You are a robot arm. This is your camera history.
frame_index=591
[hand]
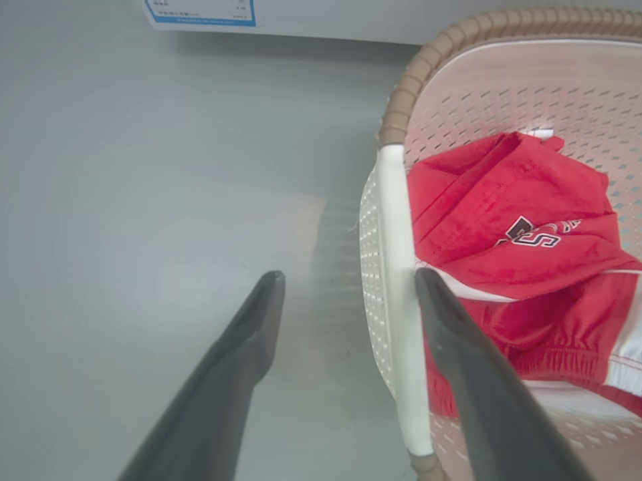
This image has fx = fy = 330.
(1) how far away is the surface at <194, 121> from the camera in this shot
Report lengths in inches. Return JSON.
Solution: {"result_in": 10.4}
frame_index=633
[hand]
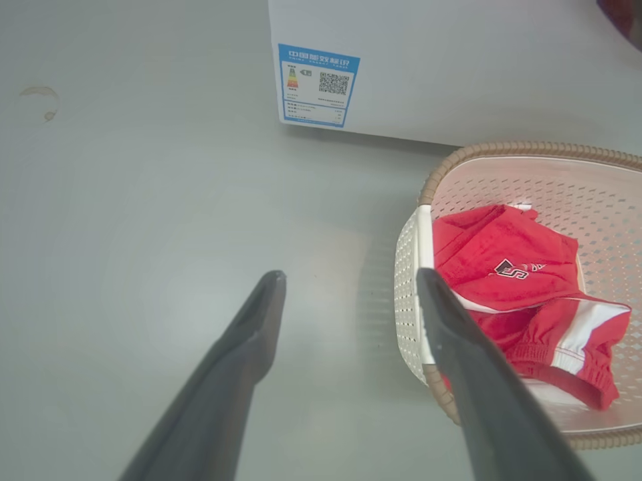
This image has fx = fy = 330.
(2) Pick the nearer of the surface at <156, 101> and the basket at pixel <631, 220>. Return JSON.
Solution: {"result": "basket at pixel <631, 220>"}
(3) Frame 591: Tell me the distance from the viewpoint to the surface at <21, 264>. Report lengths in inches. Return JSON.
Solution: {"result_in": 9.7}
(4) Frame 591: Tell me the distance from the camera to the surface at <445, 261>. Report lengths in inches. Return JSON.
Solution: {"result_in": 8.8}
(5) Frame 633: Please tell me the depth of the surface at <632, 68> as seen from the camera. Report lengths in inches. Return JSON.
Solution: {"result_in": 9.1}
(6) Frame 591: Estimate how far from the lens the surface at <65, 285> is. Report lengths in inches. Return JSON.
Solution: {"result_in": 9.8}
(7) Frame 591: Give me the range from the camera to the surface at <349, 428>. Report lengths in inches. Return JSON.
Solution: {"result_in": 10.1}
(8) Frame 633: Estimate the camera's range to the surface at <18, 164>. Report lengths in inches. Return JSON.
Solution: {"result_in": 15.3}
